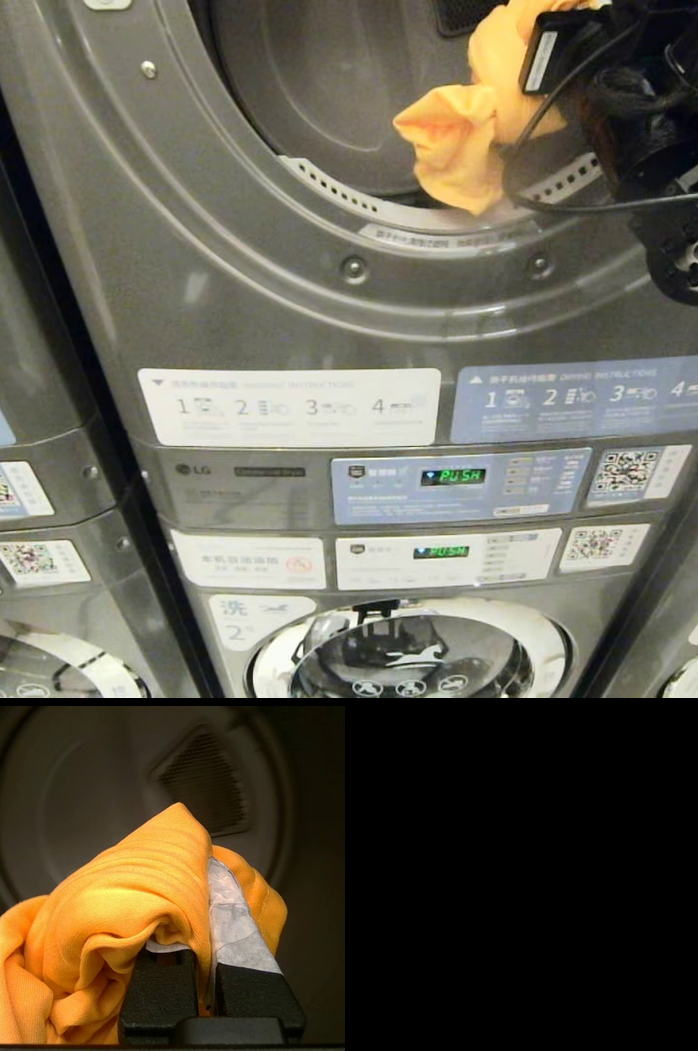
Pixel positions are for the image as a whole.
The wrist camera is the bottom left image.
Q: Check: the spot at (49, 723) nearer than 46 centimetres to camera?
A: No.
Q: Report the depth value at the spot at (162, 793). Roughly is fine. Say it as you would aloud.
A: Sixty-seven centimetres.
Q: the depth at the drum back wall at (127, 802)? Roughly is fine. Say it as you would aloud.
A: Sixty-nine centimetres.
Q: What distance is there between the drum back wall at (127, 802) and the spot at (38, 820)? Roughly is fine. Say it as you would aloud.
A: Twenty centimetres.
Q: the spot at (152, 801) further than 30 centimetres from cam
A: Yes.
